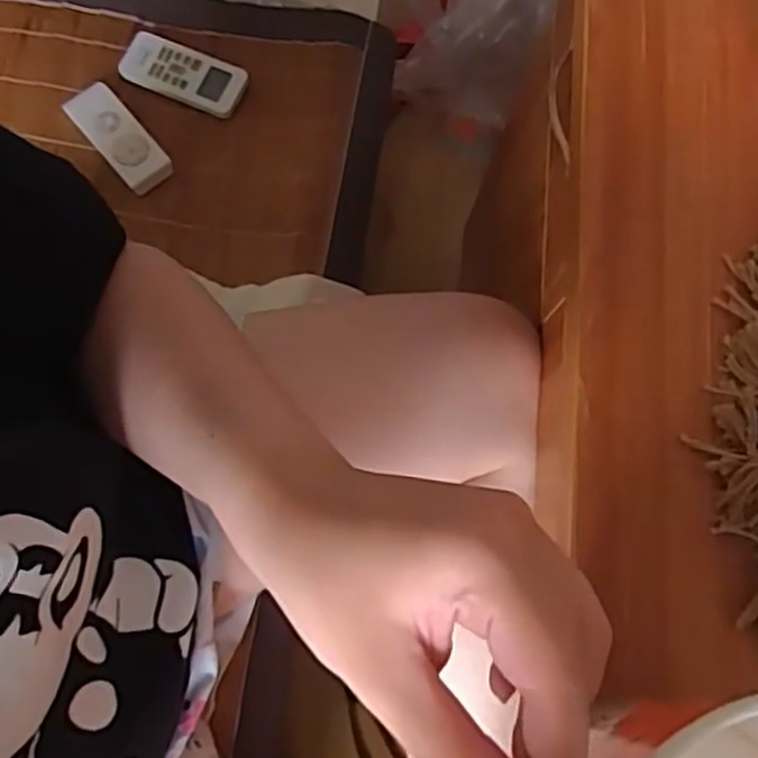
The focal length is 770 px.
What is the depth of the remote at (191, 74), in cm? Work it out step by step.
Edge pixels: (125, 52), (241, 97)
Real size ~ 13.0 cm
Size in pixels = sqrt((241 - 125)**2 + (97 - 52)**2) = 124 px
Distance from the camera = focal length * real size / size in pixels = 770 * 13.0 / 124 = 80.7 cm
